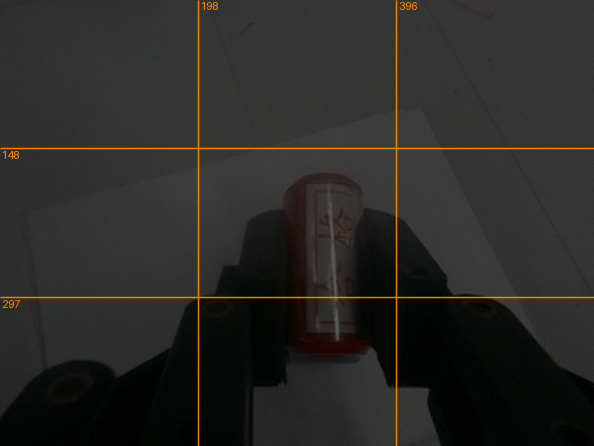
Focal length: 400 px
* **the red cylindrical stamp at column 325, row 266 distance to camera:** 0.094 m.
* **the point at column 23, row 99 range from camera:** 0.149 m.
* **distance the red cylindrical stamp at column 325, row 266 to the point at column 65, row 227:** 0.095 m.
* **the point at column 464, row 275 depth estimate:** 0.138 m.
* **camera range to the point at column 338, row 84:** 0.162 m.
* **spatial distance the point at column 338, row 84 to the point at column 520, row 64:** 0.079 m.
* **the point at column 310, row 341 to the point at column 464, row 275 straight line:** 0.074 m.
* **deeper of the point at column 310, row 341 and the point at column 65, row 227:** The point at column 65, row 227.
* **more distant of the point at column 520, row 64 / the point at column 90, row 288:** The point at column 520, row 64.
